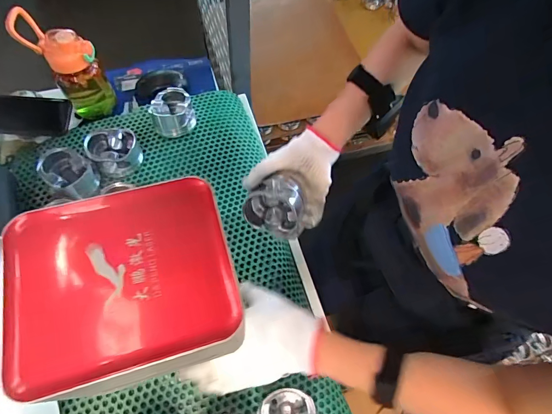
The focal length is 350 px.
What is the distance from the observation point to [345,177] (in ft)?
2.279

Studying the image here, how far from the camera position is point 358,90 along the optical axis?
1.551ft

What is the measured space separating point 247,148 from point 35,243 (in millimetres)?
540

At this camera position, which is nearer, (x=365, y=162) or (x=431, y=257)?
(x=431, y=257)

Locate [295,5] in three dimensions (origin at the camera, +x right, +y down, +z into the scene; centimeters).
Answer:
(7.8, -81.1, 140.7)

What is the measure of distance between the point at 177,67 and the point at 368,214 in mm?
585

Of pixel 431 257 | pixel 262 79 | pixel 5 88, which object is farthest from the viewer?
pixel 5 88

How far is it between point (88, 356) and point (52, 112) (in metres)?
0.660

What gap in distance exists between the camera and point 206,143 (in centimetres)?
69.1

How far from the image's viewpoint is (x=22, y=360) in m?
0.163

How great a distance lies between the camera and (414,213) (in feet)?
1.003

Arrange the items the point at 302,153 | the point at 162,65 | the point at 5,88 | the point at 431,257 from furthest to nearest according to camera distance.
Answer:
the point at 5,88, the point at 162,65, the point at 302,153, the point at 431,257

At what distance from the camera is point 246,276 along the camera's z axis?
573 mm

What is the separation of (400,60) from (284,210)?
25.5 centimetres

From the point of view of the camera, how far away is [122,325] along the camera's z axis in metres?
0.177

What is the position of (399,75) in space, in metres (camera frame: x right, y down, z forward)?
(0.164, -0.174, 0.462)

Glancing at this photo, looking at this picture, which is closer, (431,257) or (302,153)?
(431,257)

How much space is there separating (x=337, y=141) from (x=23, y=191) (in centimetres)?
55.8

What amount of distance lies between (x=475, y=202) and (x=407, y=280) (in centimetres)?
19.4

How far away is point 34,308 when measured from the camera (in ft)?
0.580

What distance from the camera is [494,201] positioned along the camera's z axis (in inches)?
9.75

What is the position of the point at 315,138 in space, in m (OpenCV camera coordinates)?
(0.056, -0.099, 0.503)

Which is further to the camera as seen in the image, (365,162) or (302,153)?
(365,162)
